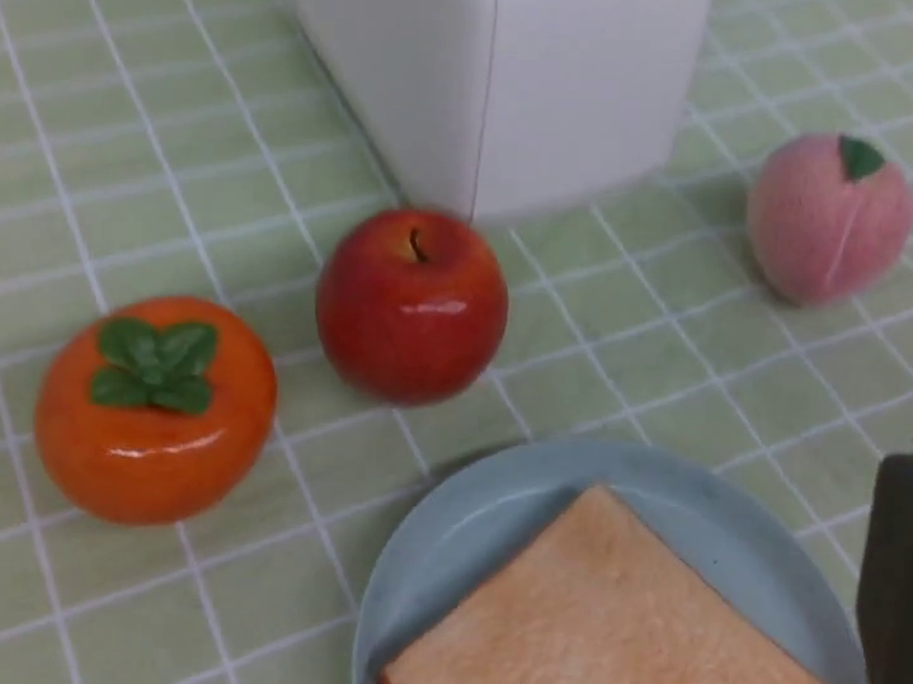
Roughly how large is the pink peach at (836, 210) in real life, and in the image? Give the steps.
True size ~ 7.4 cm
Endpoints: (755, 251), (903, 177)
Apparent size = sqrt((903 - 755)**2 + (251 - 177)**2) = 165 px
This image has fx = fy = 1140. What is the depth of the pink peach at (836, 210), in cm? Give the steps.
Depth = focal length * true size / apparent size = 1140 * 7.4 / 165 = 51.1 cm
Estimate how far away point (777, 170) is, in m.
0.534
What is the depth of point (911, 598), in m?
0.101
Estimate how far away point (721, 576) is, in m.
0.445
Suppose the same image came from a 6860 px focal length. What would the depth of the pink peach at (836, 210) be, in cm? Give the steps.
Depth = focal length * true size / apparent size = 6860 * 7.4 / 165 = 307.7 cm
